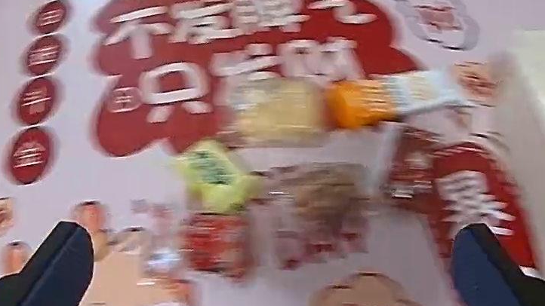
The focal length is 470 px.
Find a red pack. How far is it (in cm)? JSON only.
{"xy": [221, 239], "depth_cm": 31.1}
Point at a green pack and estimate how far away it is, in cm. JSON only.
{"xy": [217, 175], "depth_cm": 36.0}
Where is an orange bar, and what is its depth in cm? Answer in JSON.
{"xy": [383, 99], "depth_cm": 39.9}
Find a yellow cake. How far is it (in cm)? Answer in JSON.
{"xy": [274, 111], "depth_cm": 38.3}
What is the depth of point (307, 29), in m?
0.486
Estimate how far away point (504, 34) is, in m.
0.477
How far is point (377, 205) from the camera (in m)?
0.353
